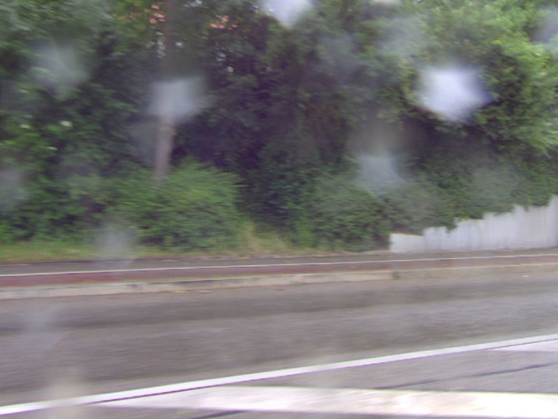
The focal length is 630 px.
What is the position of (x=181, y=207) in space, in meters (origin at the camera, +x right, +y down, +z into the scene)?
(-1.99, -0.04, 12.69)

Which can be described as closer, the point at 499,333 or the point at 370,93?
the point at 370,93

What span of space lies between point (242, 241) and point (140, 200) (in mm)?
2309

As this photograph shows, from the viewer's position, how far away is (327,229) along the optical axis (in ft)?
48.6

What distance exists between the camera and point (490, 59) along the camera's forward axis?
15098 mm

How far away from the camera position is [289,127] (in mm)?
16380

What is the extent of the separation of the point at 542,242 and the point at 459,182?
3.05 m

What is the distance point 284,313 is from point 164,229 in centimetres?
442

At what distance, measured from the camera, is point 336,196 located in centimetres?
1461

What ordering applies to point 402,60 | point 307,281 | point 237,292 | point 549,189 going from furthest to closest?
point 549,189 → point 402,60 → point 307,281 → point 237,292

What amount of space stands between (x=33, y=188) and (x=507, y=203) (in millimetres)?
11791

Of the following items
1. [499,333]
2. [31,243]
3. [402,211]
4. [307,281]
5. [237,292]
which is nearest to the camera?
[237,292]

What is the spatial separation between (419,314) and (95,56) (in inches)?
412

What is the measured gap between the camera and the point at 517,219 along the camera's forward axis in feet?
57.1

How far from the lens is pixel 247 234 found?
1363cm

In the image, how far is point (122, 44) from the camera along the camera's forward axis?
13.8m

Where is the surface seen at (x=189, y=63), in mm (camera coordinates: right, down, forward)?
(-2437, -3783, 16891)

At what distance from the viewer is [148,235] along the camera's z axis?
13150 mm

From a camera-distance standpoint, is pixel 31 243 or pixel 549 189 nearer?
pixel 31 243

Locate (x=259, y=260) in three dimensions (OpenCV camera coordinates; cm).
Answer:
(-38, 89, 1154)

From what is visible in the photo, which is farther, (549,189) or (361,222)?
(549,189)

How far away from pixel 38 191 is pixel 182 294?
232 inches

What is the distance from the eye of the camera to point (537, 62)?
58.9ft
